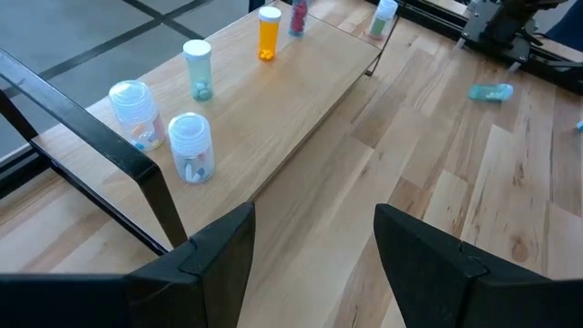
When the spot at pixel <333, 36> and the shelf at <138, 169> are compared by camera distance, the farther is the spot at pixel <333, 36>.
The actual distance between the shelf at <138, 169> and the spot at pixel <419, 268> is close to 11.0 centimetres.
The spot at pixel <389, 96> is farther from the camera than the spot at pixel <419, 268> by 37.8 centimetres.
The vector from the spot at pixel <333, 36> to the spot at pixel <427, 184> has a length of 25.5 centimetres.
